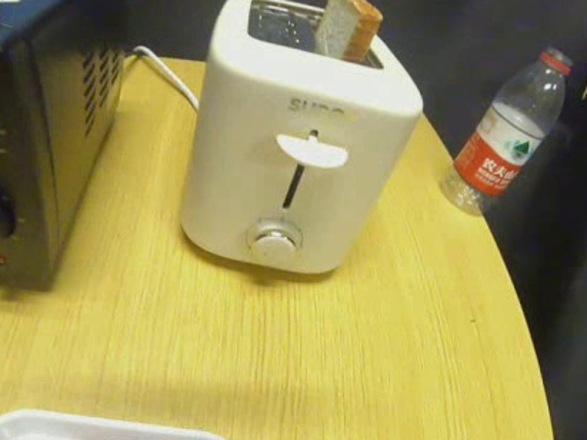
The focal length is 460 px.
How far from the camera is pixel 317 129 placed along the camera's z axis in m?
0.26

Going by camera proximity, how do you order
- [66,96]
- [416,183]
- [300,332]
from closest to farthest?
[66,96] → [300,332] → [416,183]

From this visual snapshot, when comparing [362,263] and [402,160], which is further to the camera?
[402,160]

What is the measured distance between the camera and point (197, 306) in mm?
296

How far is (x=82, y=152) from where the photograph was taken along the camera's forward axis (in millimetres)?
291

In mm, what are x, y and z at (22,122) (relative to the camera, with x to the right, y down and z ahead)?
(-119, -58, 182)

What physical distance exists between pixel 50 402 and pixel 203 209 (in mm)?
171

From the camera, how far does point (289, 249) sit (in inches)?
12.08

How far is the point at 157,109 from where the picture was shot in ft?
1.66

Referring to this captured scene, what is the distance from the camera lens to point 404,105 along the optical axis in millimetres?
253

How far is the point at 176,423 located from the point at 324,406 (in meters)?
0.09

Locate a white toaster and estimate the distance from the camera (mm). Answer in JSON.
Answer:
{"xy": [294, 143], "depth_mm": 257}

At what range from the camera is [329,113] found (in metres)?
0.25

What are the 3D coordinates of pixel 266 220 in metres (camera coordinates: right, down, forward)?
(-0.017, 0.001, 0.301)

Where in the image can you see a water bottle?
(504, 137)

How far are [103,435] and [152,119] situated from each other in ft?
1.27

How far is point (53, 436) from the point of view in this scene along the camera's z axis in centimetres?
19.0

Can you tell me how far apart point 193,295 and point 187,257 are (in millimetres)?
39

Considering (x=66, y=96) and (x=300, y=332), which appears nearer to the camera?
(x=66, y=96)
